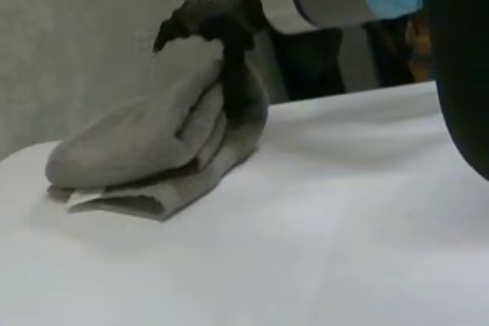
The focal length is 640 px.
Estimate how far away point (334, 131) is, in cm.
63.9
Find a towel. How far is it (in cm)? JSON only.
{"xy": [149, 158], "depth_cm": 60.6}
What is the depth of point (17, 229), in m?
0.676
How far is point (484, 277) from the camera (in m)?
0.377
